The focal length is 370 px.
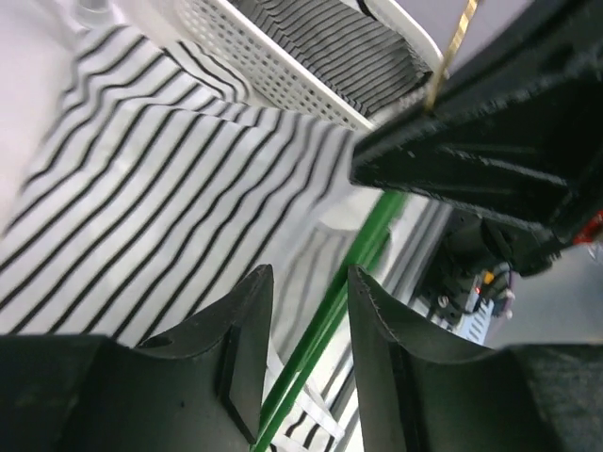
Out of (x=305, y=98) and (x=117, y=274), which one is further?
(x=305, y=98)

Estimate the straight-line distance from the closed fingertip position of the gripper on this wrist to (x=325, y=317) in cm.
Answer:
2.6

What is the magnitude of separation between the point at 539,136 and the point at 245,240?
255 mm

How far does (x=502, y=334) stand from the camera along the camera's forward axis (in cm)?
48.6

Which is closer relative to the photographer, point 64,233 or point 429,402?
point 429,402

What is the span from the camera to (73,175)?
310mm

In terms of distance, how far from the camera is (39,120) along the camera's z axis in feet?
1.04

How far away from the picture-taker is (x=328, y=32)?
0.48 meters

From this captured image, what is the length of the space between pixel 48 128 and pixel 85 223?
3.76 inches

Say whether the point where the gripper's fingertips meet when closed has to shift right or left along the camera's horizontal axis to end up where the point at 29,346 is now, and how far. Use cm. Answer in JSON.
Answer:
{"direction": "left", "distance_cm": 2.7}

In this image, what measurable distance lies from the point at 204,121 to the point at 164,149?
0.145 ft

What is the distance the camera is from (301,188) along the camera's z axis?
36.3 cm

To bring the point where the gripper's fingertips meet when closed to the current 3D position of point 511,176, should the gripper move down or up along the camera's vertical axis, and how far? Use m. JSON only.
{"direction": "up", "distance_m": 0.039}

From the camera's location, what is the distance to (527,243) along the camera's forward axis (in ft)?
1.25

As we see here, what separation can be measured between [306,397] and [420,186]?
250 millimetres

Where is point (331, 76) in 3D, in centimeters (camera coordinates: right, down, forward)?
(3.3, -19.6, 47.8)

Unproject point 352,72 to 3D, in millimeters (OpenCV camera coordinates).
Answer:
(62, -207, 490)

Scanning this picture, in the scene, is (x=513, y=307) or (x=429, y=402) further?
(x=513, y=307)

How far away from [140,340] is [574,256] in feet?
2.28

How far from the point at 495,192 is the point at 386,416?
11.2cm

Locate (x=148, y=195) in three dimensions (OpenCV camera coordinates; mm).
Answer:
(-136, -27, 315)

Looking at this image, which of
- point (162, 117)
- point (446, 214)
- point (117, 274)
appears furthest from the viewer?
point (446, 214)

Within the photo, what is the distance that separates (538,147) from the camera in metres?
0.13

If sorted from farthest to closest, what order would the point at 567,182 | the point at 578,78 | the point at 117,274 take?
the point at 117,274 → the point at 567,182 → the point at 578,78

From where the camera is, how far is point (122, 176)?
12.33 inches

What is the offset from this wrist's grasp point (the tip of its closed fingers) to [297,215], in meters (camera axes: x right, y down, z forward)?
(-0.010, -0.030, 0.210)

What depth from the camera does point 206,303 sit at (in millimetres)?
310
